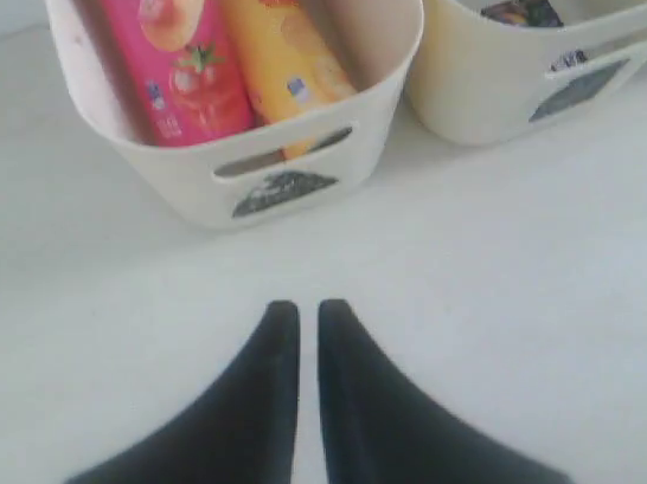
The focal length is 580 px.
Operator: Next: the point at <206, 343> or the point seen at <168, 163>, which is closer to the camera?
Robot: the point seen at <168, 163>
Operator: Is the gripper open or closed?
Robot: The gripper looks nearly closed, with only a narrow gap between its fingers.
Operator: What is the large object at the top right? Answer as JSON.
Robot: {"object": "white bin"}
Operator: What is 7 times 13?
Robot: It's 91.
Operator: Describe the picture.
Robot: Two dark gripper fingers point over a white surface toward two off-white bins, one holding a pink and an orange package with fruit pictures on them.
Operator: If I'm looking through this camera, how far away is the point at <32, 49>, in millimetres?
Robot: 481 millimetres
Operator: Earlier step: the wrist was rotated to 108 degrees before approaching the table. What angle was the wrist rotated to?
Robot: 108 degrees
